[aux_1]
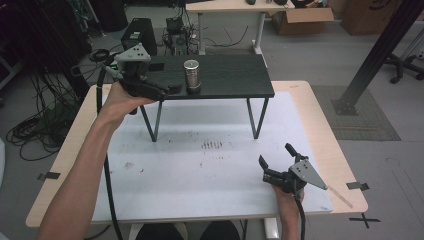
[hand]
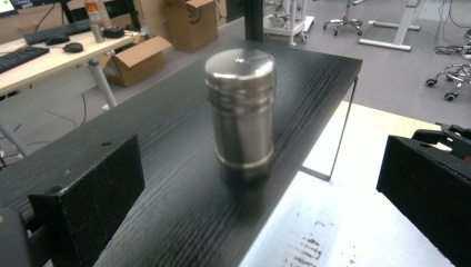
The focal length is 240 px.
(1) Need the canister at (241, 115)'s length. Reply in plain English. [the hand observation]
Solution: I'd put the canister at (241, 115) at 77 millimetres.
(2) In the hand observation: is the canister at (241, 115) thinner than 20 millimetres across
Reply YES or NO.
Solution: NO
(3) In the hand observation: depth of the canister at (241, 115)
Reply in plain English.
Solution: 133 millimetres.
